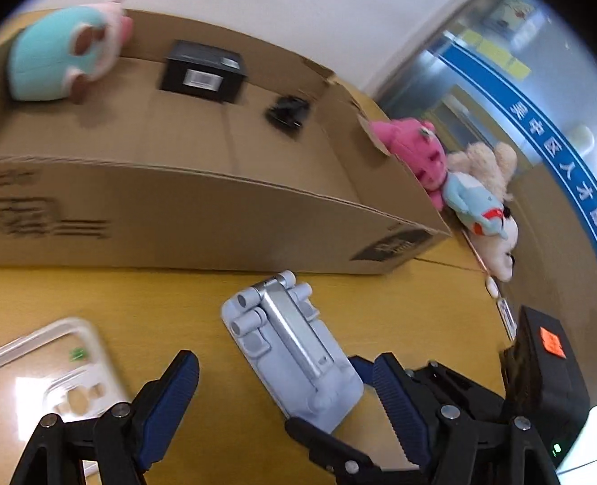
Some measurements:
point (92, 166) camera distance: 0.077 m.
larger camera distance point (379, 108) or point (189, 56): Point (379, 108).
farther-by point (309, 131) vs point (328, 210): 0.232 m.
